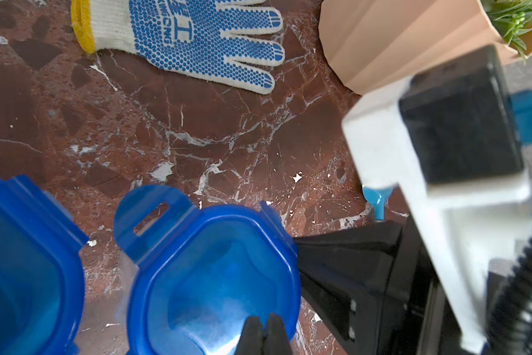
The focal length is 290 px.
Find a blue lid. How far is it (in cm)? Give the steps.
Position in the image: (214, 258)
Endpoints: (129, 304), (299, 291)
Size in the image = √((299 - 129)² + (304 - 291)²) = 170 px
Real size ≈ 8.3 cm
Distance = focal length × real size / size in the image = 290 × 8.3 / 170 = 14.2 cm
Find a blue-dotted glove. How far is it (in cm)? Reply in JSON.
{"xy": [168, 15], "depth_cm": 27.7}
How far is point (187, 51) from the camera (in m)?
0.29
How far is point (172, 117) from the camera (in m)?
0.28
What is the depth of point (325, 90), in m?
0.39
